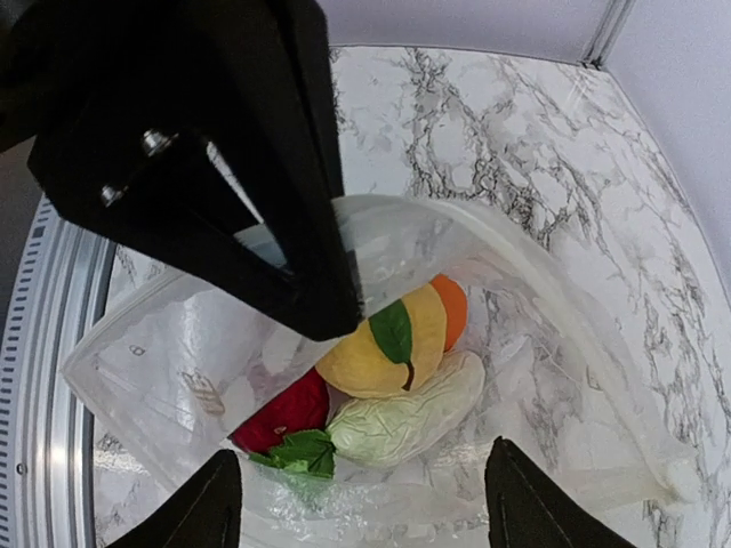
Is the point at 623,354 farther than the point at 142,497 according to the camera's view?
Yes

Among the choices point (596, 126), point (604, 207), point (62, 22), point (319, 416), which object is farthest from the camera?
point (596, 126)

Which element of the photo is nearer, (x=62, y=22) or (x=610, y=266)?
(x=62, y=22)

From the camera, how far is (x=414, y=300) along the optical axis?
0.611ft

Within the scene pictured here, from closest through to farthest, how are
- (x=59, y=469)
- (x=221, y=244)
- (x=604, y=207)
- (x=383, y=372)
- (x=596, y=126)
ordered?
(x=221, y=244), (x=383, y=372), (x=59, y=469), (x=604, y=207), (x=596, y=126)

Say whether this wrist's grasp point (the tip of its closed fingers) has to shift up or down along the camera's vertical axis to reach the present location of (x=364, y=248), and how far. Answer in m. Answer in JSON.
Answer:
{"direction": "up", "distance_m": 0.057}

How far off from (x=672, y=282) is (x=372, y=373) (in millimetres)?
393

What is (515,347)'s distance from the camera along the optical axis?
1.034ft

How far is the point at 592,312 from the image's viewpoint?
0.331m

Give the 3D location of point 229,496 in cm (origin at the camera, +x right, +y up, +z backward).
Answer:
(-3.0, -5.3, -7.9)

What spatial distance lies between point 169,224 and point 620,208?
1.551 ft

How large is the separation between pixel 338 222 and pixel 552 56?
0.713 metres

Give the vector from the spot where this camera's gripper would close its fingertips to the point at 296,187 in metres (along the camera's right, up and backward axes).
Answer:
(-0.012, 0.067, 0.025)

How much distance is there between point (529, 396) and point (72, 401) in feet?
1.303

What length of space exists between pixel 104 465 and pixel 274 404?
0.205 metres

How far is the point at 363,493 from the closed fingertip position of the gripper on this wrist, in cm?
20.2

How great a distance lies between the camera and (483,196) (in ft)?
1.261

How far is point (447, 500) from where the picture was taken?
0.851 ft

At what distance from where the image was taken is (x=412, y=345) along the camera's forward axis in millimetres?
182

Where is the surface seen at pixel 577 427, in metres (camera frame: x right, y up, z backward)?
(0.190, -0.135, -0.284)

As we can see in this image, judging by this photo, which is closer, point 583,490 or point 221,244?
point 221,244

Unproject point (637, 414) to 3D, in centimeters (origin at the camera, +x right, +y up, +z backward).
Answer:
(26.4, -13.5, -28.7)

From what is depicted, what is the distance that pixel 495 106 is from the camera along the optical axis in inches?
17.72

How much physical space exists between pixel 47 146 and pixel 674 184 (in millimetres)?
631

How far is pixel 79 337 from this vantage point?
0.985 ft

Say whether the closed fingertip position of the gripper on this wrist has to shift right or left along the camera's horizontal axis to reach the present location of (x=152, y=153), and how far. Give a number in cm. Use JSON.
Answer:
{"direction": "left", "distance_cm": 3.9}

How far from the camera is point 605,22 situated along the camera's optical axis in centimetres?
50.3
